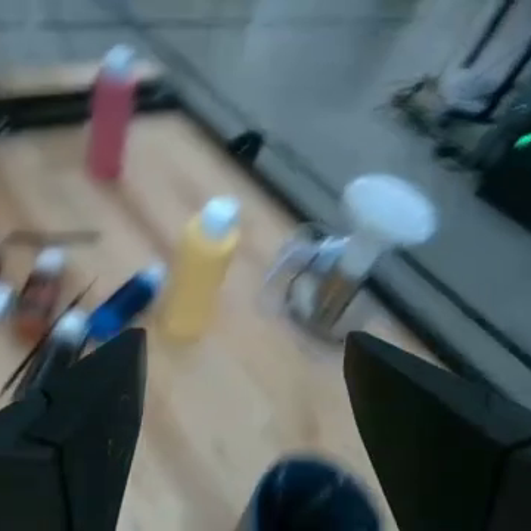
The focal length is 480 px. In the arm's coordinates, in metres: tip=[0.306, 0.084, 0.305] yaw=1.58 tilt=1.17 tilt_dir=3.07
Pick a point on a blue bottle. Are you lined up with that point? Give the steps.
Blue bottle: pixel (115, 314)
Going straight down, the gripper lands: below the picture
Gap right in the picture ≈ -0.038 m
Gap up in the picture ≈ 0.239 m
Picture right, in the arm's axes = (cos(yaw), sin(yaw)) = (cos(1.58), sin(1.58)) = (-0.009, 1.000)
Picture up, in the arm's axes = (-sin(yaw), cos(yaw)) = (-1.000, -0.009)
Move = gap right · picture right + gap up · picture up = -0.038 · (-0.009, 1.000) + 0.239 · (-1.000, -0.009) = (-0.239, -0.040) m
New position = tip + move = (0.306, 0.084) + (-0.239, -0.040) = (0.067, 0.044) m
Length of the move = √((-0.239)² + (-0.040)²) = 0.242 m
Lined up (within 0.02 m)? 0.242 ≥ 0.02, so no
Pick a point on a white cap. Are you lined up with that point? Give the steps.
White cap: pixel (220, 213)
Going straight down, the gripper lands: below the picture
Gap right in the picture ≈ 0.035 m
Gap up in the picture ≈ 0.254 m
Picture right, in the arm's axes = (cos(yaw), sin(yaw)) = (cos(1.58), sin(1.58)) = (-0.009, 1.000)
Picture up, in the arm's axes = (-sin(yaw), cos(yaw)) = (-1.000, -0.009)
Move = gap right · picture right + gap up · picture up = 0.035 · (-0.009, 1.000) + 0.254 · (-1.000, -0.009) = (-0.254, 0.033) m
New position = tip + move = (0.306, 0.084) + (-0.254, 0.033) = (0.052, 0.117) m
Length of the move = √((-0.254)² + 0.033²) = 0.256 m
Lined up (within 0.02 m)? 0.256 ≥ 0.02, so no
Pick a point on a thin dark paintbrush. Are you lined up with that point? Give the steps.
Thin dark paintbrush: pixel (78, 297)
Going straight down, the gripper lands: below the picture
Gap right in the picture ≈ -0.080 m
Gap up in the picture ≈ 0.280 m
Picture right, in the arm's axes = (cos(yaw), sin(yaw)) = (cos(1.58), sin(1.58)) = (-0.009, 1.000)
Picture up, in the arm's axes = (-sin(yaw), cos(yaw)) = (-1.000, -0.009)
Move = gap right · picture right + gap up · picture up = -0.080 · (-0.009, 1.000) + 0.280 · (-1.000, -0.009) = (-0.279, -0.083) m
New position = tip + move = (0.306, 0.084) + (-0.279, -0.083) = (0.027, 0.001) m
Length of the move = √((-0.279)² + (-0.083)²) = 0.291 m
Lined up (within 0.02 m)? 0.291 ≥ 0.02, so no
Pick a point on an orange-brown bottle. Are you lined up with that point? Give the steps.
Orange-brown bottle: pixel (36, 303)
Going straight down, the gripper lands: below the picture
Gap right in the picture ≈ -0.113 m
Gap up in the picture ≈ 0.236 m
Picture right, in the arm's axes = (cos(yaw), sin(yaw)) = (cos(1.58), sin(1.58)) = (-0.009, 1.000)
Picture up, in the arm's axes = (-sin(yaw), cos(yaw)) = (-1.000, -0.009)
Move = gap right · picture right + gap up · picture up = -0.113 · (-0.009, 1.000) + 0.236 · (-1.000, -0.009) = (-0.235, -0.115) m
New position = tip + move = (0.306, 0.084) + (-0.235, -0.115) = (0.071, -0.031) m
Length of the move = √((-0.235)² + (-0.115)²) = 0.262 m
Lined up (within 0.02 m)? 0.262 ≥ 0.02, so no
